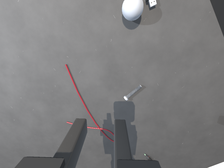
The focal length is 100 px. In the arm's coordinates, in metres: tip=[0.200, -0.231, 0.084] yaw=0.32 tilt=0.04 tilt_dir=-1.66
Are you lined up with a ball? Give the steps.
Ball: pixel (132, 9)
Where the gripper would land: (110, 76)
Error right in the image ≈ 0.038 m
Error up in the image ≈ 0.127 m
Image right, in the arm's axes = (cos(yaw), sin(yaw)) = (cos(0.32), sin(0.32)) = (0.949, 0.315)
Image up, in the arm's axes = (-sin(yaw), cos(yaw)) = (-0.315, 0.949)
Move = error right × image right + error up × image up = 0.038 × (0.949, 0.315) + 0.127 × (-0.315, 0.949) = (-0.004, 0.132) m
New position = tip + move = (0.200, -0.231) + (-0.004, 0.132) = (0.196, -0.099) m
Distance to move = √((-0.004)² + 0.132²) = 0.132 m
Lined up (within 0.02 m)? 0.132 ≥ 0.02, so no
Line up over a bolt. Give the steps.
Bolt: pixel (132, 92)
Where the gripper would land: (110, 76)
Error right in the image ≈ 0.056 m
Error up in the image ≈ -0.038 m
Image right, in the arm's axes = (cos(yaw), sin(yaw)) = (cos(0.32), sin(0.32)) = (0.949, 0.315)
Image up, in the arm's axes = (-sin(yaw), cos(yaw)) = (-0.315, 0.949)
Move = error right × image right + error up × image up = 0.056 × (0.949, 0.315) + (-0.038) × (-0.315, 0.949) = (0.065, -0.018) m
New position = tip + move = (0.200, -0.231) + (0.065, -0.018) = (0.265, -0.249) m
Distance to move = √(0.065² + (-0.018)²) = 0.067 m
Lined up before the move (within 0.02 m)? 0.067 ≥ 0.02, so no
